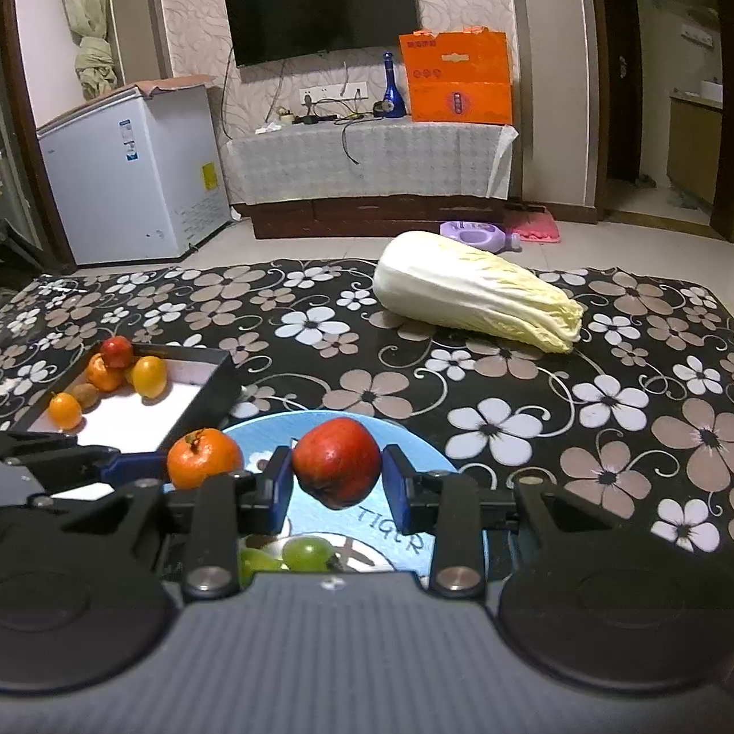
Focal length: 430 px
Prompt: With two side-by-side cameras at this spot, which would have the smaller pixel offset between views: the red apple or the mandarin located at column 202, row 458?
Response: the mandarin

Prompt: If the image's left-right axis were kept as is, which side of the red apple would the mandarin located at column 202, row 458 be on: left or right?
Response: left

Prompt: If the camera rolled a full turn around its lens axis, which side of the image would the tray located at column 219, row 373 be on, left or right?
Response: left

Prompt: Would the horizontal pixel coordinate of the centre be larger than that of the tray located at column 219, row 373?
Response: yes

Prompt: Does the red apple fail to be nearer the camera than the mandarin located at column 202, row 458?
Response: no

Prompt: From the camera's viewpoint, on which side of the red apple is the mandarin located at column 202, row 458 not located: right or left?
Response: right

